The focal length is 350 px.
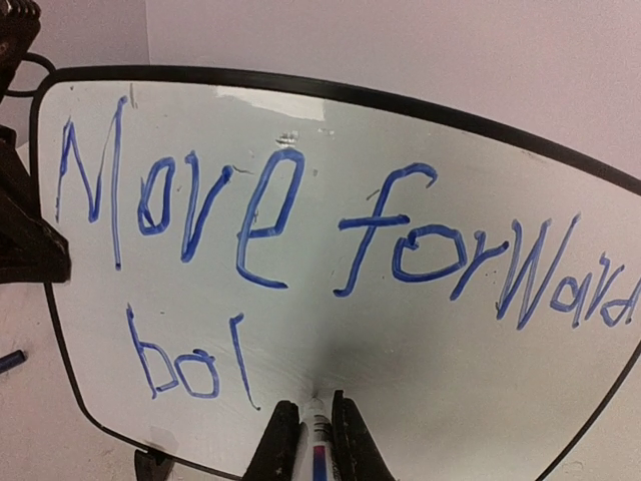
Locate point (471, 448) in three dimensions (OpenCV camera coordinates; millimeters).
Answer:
(83, 108, 145)

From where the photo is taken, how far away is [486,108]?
0.40 meters

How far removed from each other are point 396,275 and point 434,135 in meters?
0.05

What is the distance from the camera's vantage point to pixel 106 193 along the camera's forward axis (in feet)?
0.39

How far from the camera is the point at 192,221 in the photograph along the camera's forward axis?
121 mm

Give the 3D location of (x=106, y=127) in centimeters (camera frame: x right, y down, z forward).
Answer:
(-7.9, -4.4, 11.1)

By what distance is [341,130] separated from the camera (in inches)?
4.17

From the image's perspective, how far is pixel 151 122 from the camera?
0.11m

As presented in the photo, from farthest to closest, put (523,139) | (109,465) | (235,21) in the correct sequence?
(235,21), (109,465), (523,139)

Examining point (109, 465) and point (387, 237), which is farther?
point (109, 465)

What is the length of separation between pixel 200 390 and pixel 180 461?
0.254 ft

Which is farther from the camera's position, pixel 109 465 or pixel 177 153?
pixel 109 465

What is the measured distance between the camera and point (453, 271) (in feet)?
0.38

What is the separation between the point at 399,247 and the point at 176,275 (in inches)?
3.36

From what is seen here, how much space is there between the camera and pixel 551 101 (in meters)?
0.34

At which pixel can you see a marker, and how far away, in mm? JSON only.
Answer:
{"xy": [317, 442], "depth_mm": 75}

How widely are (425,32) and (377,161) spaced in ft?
1.25

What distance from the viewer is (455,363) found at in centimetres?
12.8
